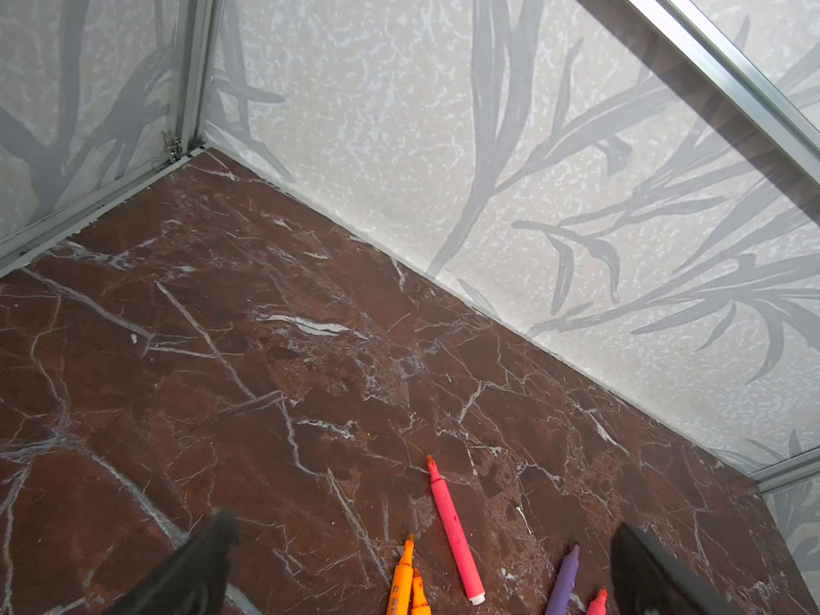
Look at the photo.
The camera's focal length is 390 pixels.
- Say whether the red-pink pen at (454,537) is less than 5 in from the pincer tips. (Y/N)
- N.
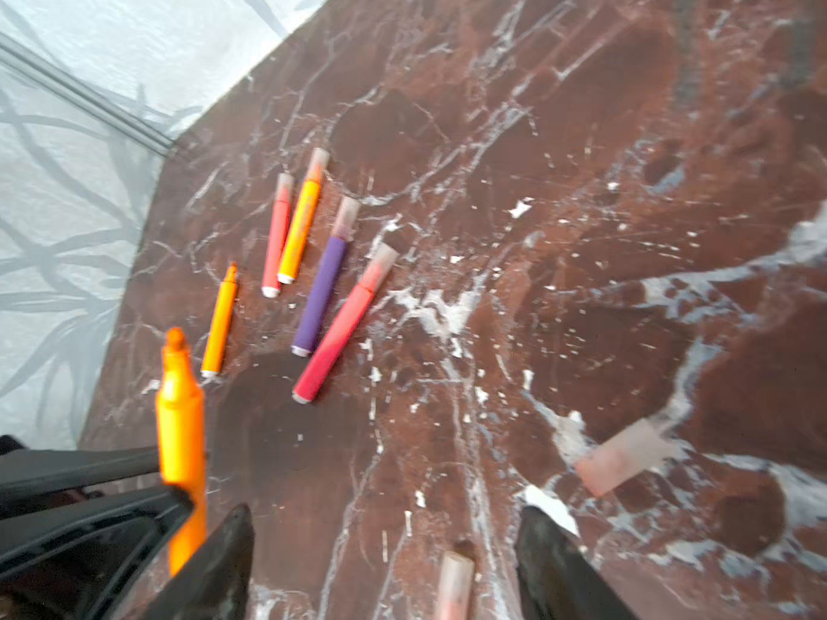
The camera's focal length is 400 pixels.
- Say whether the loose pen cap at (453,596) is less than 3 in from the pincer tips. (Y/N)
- N.
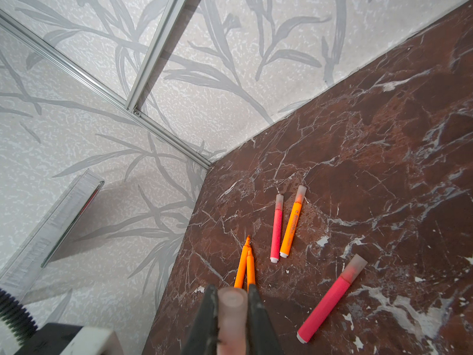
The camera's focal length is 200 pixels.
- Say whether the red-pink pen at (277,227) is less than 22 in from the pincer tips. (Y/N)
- Y.
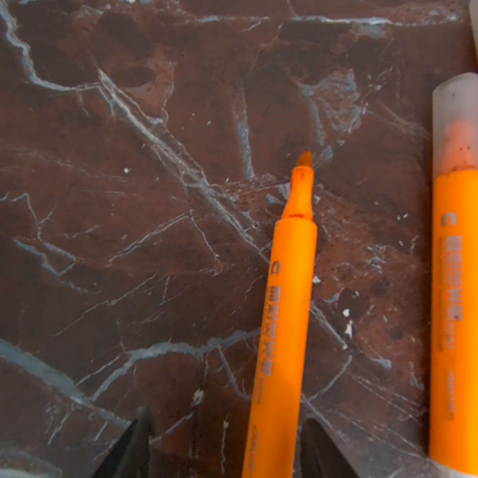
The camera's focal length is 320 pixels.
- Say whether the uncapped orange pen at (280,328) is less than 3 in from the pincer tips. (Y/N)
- Y.
